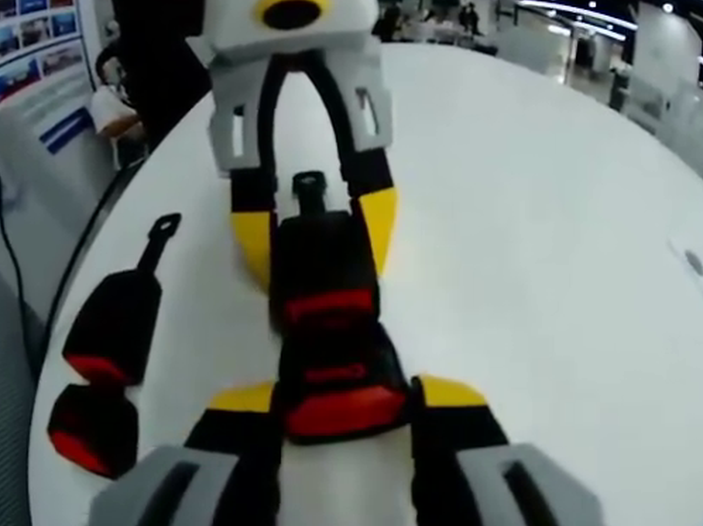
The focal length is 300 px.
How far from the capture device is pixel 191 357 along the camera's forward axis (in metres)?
0.138

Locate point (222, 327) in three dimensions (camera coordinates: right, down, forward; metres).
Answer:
(-0.071, 0.037, 0.151)

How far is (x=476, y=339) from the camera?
14.2 centimetres

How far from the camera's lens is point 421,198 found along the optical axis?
0.751 feet

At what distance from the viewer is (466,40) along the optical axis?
12.633 feet

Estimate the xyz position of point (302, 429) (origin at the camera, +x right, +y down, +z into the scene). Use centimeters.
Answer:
(-1.7, 6.1, 9.6)

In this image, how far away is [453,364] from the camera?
0.134 meters

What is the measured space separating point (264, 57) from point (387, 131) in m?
0.073

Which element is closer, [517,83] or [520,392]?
[520,392]

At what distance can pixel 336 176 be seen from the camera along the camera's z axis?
0.832 feet

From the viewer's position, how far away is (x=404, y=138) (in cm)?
31.1

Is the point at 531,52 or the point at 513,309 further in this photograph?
the point at 531,52

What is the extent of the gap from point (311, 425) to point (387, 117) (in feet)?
0.478

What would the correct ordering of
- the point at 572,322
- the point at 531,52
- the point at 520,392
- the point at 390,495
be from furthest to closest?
the point at 531,52 > the point at 572,322 > the point at 520,392 > the point at 390,495

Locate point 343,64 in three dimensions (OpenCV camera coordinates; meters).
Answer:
(-0.003, -0.099, 0.125)

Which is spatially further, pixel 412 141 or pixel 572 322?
pixel 412 141

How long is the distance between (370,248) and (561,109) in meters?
0.643

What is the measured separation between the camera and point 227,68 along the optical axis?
0.373 feet

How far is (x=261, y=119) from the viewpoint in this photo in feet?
0.435

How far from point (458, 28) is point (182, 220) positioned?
19.064ft

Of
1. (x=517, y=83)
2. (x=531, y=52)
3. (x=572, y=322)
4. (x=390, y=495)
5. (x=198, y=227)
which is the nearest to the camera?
(x=390, y=495)

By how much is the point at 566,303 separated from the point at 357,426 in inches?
5.79
